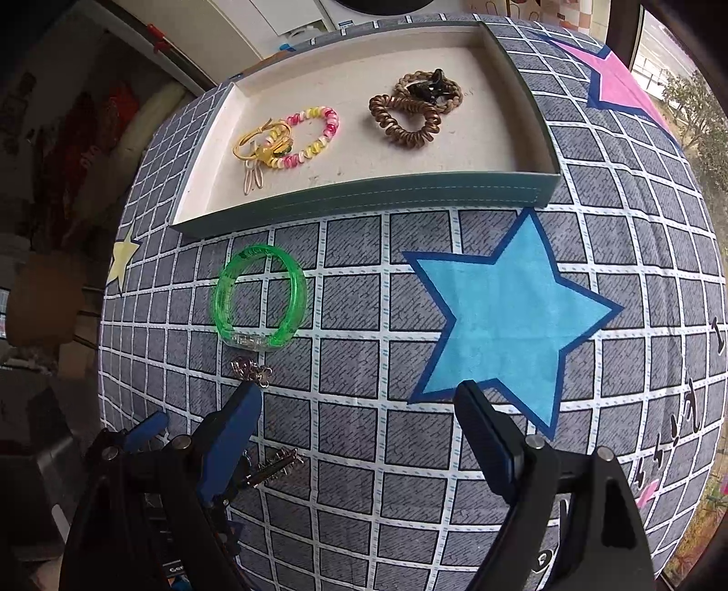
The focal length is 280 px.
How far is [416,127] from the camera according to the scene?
165 millimetres

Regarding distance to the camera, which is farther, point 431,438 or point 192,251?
point 192,251

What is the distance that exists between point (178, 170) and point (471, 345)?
0.382 meters

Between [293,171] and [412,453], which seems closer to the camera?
[412,453]

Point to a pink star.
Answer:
(624, 87)

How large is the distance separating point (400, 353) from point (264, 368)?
9.0 cm

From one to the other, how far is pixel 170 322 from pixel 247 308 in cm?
10.5

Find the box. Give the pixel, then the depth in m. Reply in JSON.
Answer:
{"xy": [364, 196], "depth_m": 0.152}

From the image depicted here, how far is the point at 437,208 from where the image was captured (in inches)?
6.23

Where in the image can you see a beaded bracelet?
(314, 137)

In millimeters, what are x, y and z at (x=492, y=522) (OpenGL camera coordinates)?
(80, -125, -115)

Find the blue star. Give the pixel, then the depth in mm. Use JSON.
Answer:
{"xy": [505, 309], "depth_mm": 136}

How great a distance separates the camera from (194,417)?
0.198 meters

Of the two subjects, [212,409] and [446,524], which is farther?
[212,409]

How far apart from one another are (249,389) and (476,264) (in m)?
0.130

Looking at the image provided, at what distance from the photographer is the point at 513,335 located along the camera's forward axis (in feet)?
0.435

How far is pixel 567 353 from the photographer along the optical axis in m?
0.120

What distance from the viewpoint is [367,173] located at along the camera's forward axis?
0.174 metres

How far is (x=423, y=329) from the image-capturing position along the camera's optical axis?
0.150 meters

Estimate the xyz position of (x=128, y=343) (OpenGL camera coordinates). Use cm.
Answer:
(-27.9, -4.0, -25.7)

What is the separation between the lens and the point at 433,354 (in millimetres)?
146
